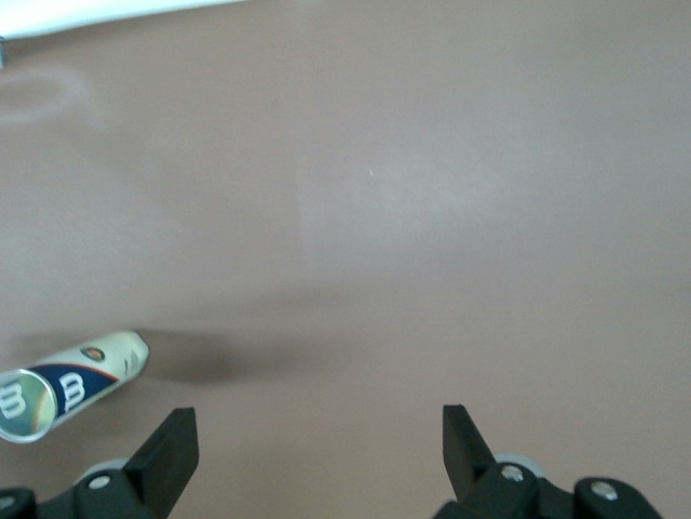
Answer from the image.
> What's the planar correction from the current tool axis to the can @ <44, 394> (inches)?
12.3 left, then 4.5 down
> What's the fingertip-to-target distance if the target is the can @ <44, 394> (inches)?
16.9
